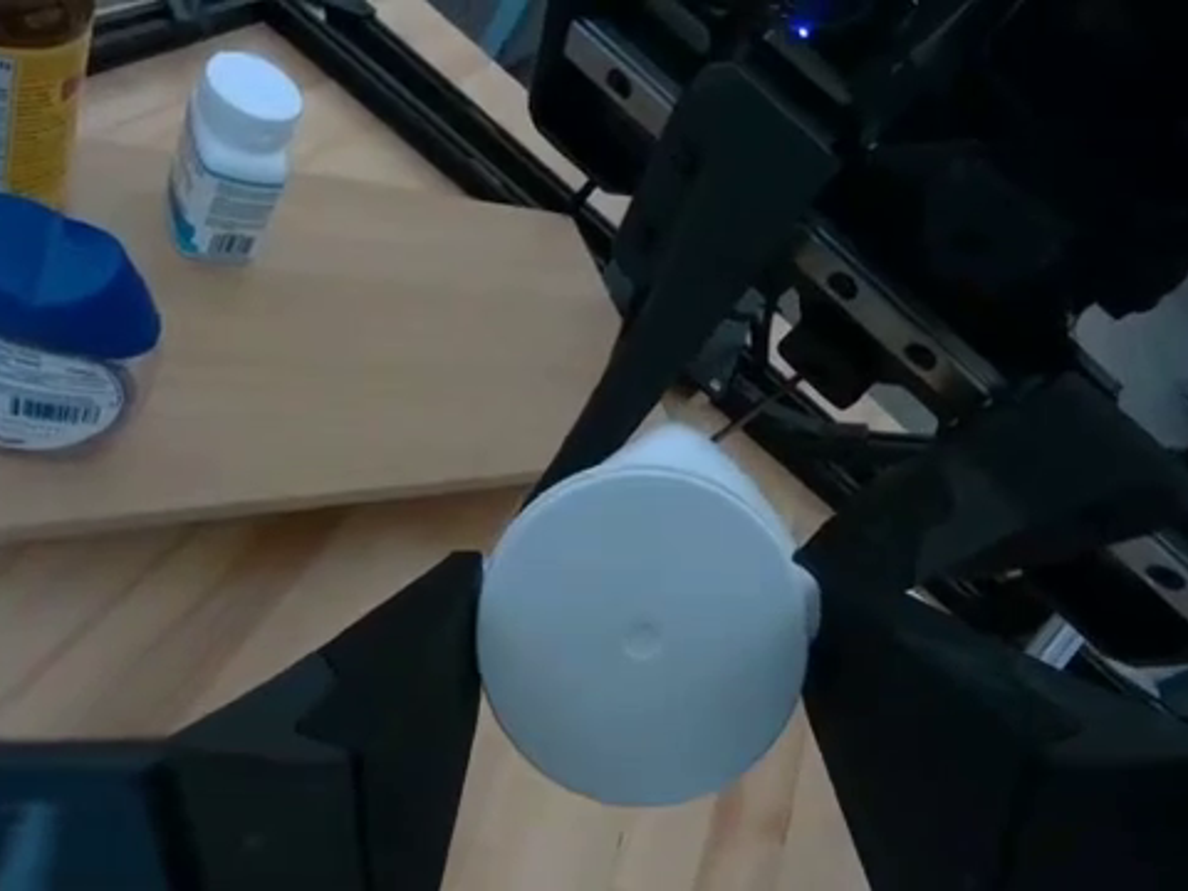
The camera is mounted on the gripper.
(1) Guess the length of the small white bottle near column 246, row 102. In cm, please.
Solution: Best guess, 9.1cm.
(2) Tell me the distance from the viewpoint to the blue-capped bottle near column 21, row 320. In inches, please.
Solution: Depth: 9.0in.
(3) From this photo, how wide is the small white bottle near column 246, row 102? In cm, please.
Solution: roughly 4.5cm
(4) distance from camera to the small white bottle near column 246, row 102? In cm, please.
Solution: 31.8cm, roughly.
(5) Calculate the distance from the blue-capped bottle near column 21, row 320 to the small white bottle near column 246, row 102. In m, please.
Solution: approx 0.138m
